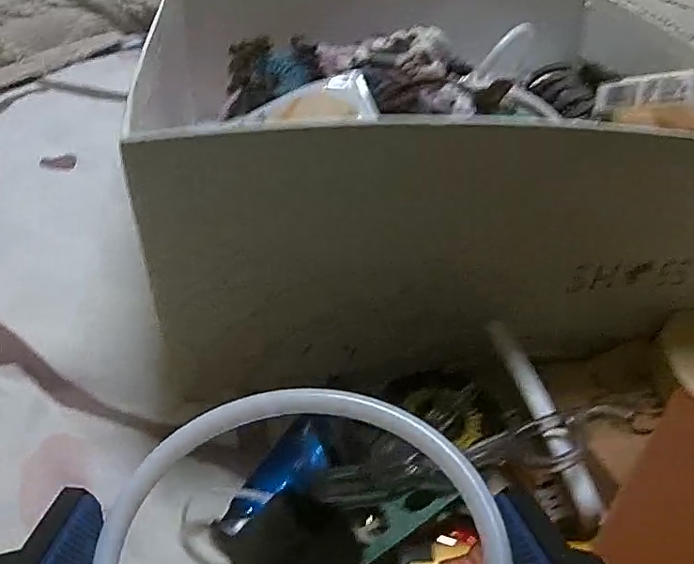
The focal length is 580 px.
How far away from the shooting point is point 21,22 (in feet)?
1.411

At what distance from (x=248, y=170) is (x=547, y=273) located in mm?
114

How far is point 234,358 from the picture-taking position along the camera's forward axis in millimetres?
207

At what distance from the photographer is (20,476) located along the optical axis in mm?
170

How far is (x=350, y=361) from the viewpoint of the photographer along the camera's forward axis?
0.713ft

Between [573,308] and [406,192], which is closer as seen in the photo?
[406,192]

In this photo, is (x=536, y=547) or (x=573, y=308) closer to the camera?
(x=536, y=547)

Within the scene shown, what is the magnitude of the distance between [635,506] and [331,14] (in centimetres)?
34.8

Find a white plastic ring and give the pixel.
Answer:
(145, 497)

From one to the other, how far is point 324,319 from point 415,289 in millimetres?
33

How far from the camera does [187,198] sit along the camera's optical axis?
6.28 inches

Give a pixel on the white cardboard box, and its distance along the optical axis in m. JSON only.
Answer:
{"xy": [483, 223], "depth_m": 0.183}

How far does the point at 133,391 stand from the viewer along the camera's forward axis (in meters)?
0.212

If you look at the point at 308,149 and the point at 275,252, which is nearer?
the point at 308,149

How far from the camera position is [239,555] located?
15.0cm

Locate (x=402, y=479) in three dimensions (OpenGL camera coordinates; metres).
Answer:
(0.018, -0.060, -0.171)

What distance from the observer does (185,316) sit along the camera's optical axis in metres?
0.190

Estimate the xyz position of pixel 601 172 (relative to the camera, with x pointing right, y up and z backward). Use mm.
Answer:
(84, 37, -176)

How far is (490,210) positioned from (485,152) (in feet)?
0.072
